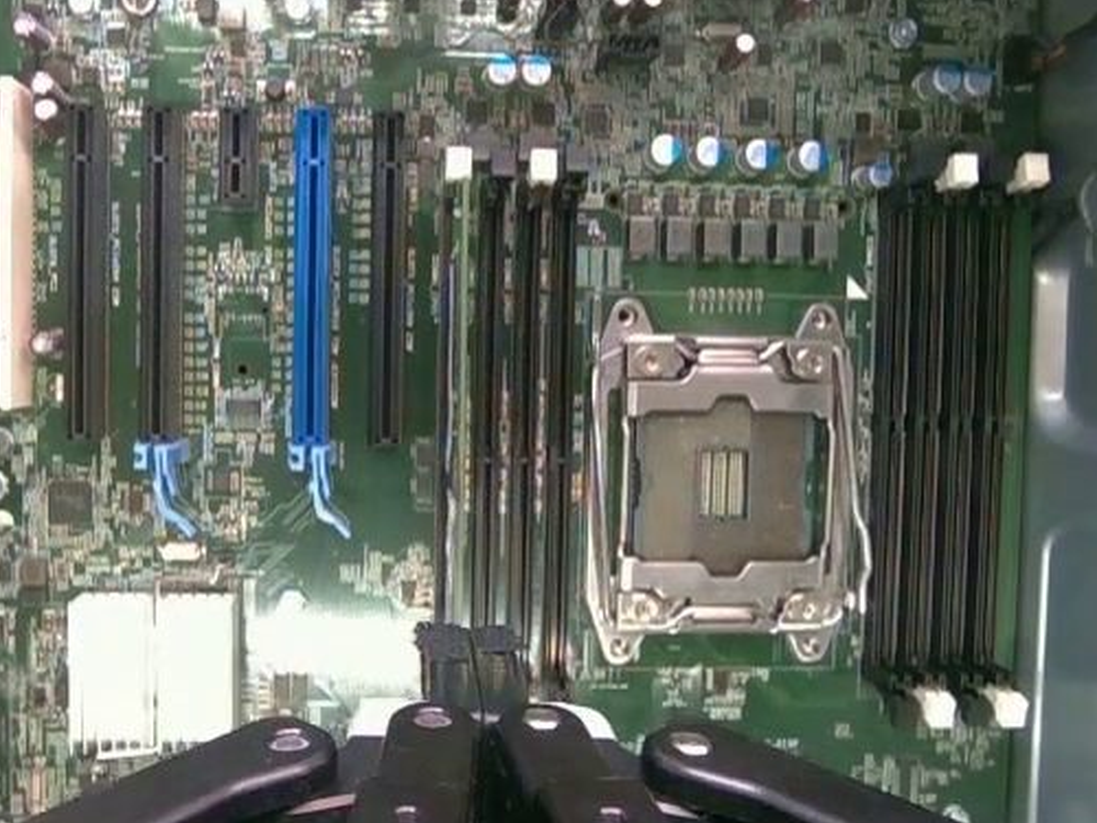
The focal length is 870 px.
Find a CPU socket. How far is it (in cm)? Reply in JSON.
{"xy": [725, 510], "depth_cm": 24.6}
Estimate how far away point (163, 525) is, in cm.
24.3
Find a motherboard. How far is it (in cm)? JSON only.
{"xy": [562, 295], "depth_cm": 24.3}
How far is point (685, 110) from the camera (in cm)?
24.5
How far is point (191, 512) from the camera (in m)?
0.243
